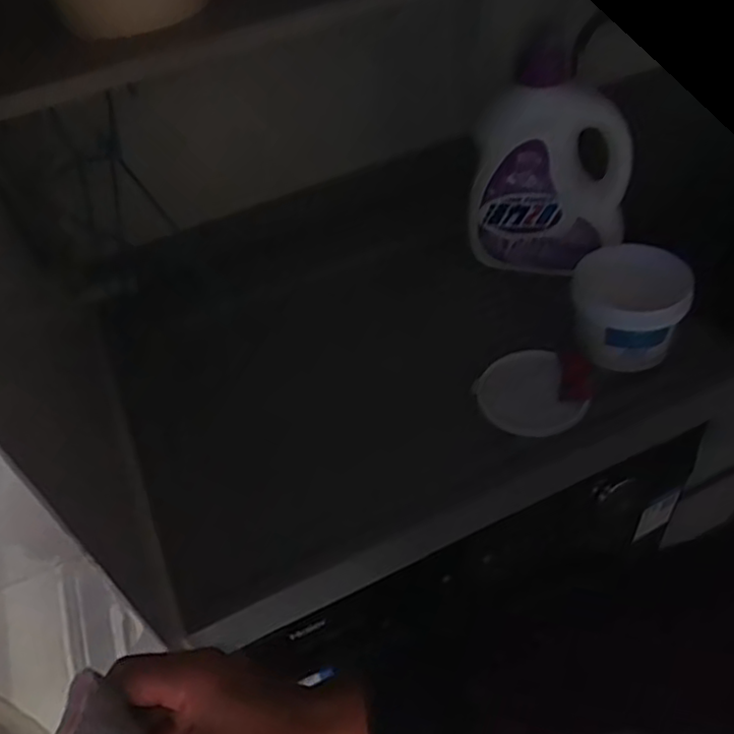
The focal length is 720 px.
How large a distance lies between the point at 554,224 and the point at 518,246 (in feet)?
0.177

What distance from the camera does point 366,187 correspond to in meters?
1.131

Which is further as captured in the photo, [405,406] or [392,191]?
[392,191]

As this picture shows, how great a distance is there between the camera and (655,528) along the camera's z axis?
1011mm

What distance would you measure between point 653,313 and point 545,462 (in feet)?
0.635

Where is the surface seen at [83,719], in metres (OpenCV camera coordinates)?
(-0.151, 0.188, 0.384)

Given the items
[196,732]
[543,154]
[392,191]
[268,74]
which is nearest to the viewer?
[196,732]

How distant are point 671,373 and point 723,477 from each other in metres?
0.343

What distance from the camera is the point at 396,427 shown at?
0.793 m

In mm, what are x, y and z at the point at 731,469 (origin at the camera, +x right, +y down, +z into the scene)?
(526, 148, 1037)

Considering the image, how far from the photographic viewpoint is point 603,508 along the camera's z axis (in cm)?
86.2

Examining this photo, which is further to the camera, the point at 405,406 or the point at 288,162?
the point at 288,162

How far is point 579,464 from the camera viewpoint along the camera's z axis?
0.768 m

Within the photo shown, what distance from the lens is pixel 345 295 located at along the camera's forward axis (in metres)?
0.847

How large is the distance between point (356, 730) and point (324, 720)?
0.075ft

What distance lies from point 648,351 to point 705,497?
37.2 cm

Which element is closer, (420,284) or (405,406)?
(405,406)

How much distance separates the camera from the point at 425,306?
87.6cm

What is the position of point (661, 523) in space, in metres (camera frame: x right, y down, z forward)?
(0.416, 0.221, 1.016)

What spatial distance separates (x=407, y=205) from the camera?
3.832 feet

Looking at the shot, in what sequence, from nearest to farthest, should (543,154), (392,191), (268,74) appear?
(543,154) < (268,74) < (392,191)

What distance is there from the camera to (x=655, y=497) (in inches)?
36.08

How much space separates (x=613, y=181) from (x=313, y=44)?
40.0cm
